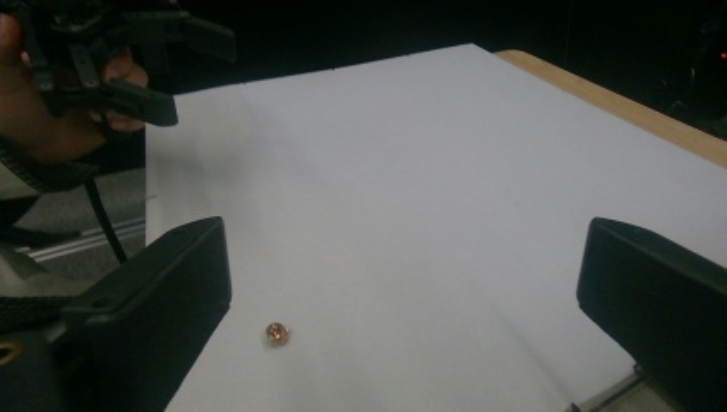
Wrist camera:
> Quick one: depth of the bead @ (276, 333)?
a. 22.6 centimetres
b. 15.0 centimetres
a
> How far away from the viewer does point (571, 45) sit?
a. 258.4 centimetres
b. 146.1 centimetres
b
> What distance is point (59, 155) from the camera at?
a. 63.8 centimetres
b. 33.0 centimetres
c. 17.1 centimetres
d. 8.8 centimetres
b
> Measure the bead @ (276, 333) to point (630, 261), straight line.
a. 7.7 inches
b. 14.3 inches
a
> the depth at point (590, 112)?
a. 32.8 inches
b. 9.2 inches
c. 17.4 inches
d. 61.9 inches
c
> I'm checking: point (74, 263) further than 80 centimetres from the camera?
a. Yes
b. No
a
